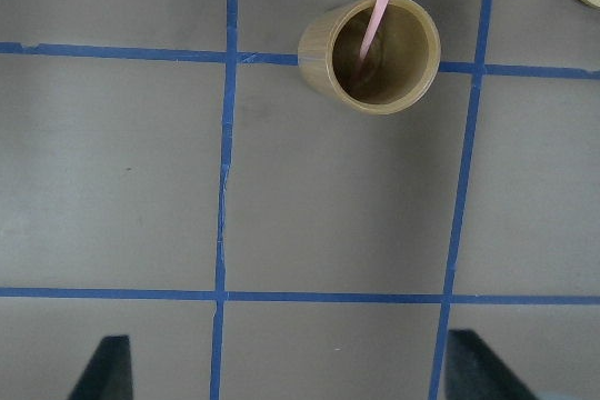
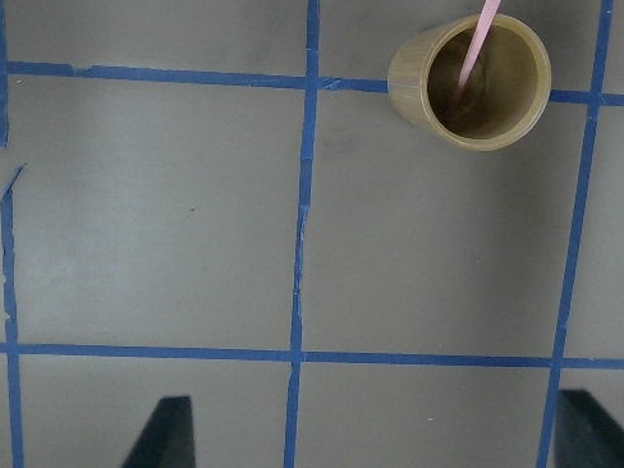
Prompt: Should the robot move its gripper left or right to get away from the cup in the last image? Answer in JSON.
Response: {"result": "left"}

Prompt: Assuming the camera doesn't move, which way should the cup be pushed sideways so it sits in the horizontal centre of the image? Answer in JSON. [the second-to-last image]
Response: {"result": "left"}

